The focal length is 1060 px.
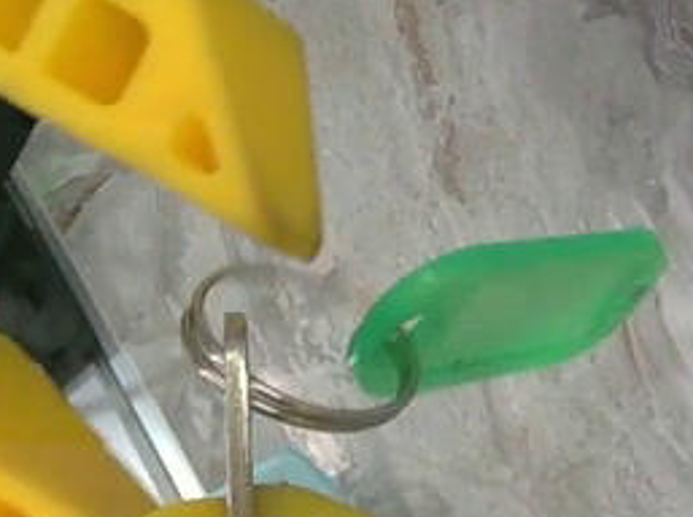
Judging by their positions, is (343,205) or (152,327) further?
(152,327)

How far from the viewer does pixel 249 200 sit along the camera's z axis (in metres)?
0.11

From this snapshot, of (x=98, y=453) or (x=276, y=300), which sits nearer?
(x=98, y=453)

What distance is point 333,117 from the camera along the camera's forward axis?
1.545ft

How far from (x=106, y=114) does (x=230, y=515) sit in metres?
0.05

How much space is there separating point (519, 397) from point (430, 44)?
15.3cm

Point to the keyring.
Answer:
[262,362]

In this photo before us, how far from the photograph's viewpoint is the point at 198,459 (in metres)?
0.47

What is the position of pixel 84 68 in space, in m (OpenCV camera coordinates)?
(-0.030, -0.022, 0.116)

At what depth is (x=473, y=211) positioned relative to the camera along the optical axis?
0.44 meters

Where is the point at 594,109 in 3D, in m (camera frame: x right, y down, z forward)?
(0.096, -0.059, 0.422)

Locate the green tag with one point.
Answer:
(505, 311)

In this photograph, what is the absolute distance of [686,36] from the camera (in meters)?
0.41

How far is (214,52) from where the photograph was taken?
0.368ft

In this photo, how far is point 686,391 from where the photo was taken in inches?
15.42

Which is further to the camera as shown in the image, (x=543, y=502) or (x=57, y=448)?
(x=543, y=502)

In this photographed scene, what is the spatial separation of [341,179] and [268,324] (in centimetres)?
7.1

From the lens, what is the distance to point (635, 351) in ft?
1.31

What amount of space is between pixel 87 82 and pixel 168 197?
0.39 m
